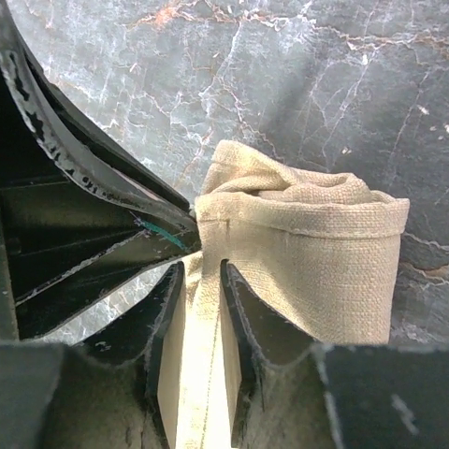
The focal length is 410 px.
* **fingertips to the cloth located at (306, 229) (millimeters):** 42
